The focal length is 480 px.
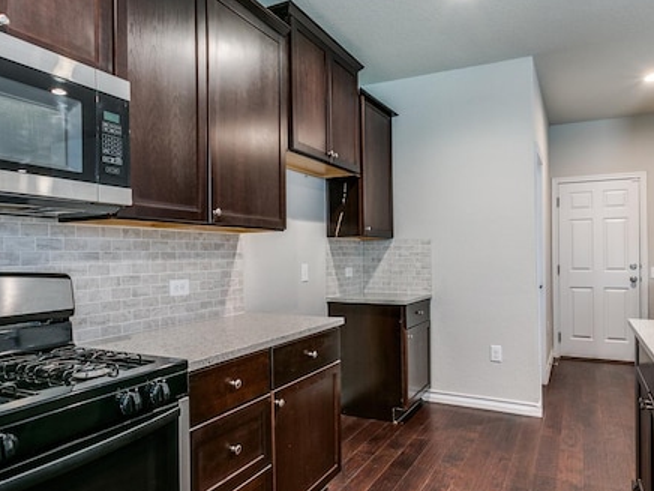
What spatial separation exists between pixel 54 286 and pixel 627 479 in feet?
9.33

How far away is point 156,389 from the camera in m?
1.39

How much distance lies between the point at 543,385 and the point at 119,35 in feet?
13.4

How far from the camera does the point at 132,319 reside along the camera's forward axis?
6.74 ft

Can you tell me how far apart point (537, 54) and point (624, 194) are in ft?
8.01

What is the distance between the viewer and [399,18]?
9.58ft

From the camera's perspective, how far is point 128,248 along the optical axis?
6.77ft

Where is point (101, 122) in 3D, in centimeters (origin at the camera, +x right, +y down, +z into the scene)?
(-70, -38, 156)

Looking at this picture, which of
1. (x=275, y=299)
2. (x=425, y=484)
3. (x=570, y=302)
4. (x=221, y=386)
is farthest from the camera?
(x=570, y=302)

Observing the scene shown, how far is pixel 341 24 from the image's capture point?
300 centimetres

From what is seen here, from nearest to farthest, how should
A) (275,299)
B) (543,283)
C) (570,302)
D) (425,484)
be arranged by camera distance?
(425,484) < (275,299) < (543,283) < (570,302)

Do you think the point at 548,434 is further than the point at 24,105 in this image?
Yes

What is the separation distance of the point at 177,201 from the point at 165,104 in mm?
363

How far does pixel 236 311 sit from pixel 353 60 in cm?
185

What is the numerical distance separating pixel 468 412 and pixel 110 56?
3.23 meters

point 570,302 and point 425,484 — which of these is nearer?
point 425,484

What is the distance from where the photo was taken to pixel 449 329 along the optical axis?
379cm

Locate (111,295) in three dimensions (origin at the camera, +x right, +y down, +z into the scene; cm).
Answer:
(-86, 20, 198)

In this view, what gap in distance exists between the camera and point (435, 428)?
3255mm

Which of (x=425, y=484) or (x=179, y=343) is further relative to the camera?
(x=425, y=484)

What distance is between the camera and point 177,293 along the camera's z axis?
7.49ft

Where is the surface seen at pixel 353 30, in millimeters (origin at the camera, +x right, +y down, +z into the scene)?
(170, -1350, 3082)

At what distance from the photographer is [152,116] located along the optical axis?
179 cm
